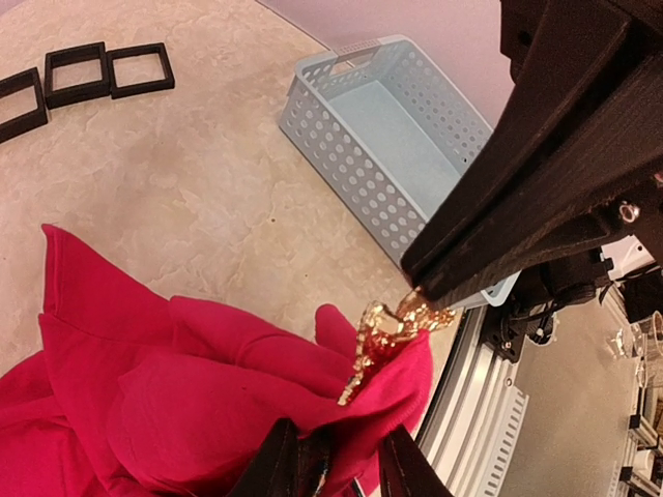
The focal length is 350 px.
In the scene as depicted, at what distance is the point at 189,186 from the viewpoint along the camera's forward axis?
0.309 metres

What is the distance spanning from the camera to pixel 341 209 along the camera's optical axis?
14.64 inches

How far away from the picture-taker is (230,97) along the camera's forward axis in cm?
36.4

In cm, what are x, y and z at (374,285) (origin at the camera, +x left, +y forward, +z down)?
(-4.4, 35.6, 3.9)

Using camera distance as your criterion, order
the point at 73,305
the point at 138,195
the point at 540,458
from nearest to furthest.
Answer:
the point at 73,305 < the point at 138,195 < the point at 540,458

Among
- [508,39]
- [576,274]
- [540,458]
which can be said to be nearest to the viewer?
[508,39]

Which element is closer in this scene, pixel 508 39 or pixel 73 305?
pixel 508 39

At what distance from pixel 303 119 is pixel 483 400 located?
359 mm

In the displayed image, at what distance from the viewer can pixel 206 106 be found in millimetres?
347

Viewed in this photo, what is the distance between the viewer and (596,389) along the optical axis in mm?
465

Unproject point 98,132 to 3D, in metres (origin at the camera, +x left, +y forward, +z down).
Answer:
(0.220, 0.286, -0.108)

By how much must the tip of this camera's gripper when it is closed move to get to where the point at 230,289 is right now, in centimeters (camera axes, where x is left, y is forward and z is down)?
(8.4, 20.1, -1.6)

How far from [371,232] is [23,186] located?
0.342 metres

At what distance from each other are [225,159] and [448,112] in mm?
289

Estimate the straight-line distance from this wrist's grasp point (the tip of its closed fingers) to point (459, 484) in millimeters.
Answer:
327

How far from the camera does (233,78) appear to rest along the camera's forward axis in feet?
1.230

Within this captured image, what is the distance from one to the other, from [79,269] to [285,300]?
17.3 cm

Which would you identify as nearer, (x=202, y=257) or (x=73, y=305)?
(x=73, y=305)

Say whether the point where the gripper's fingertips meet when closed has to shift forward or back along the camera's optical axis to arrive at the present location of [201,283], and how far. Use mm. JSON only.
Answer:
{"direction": "forward", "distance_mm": 193}

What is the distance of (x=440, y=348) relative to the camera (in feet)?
1.189

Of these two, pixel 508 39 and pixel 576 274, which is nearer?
pixel 508 39

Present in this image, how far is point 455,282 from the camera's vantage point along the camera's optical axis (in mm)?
66

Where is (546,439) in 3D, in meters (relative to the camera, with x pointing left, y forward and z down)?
(-0.292, 0.382, 0.262)

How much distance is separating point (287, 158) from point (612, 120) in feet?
1.108

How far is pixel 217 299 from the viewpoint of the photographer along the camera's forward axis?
28.6 centimetres

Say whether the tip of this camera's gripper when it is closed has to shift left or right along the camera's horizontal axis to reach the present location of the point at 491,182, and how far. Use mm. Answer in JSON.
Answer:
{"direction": "right", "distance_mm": 30}

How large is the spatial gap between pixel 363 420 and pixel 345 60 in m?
0.362
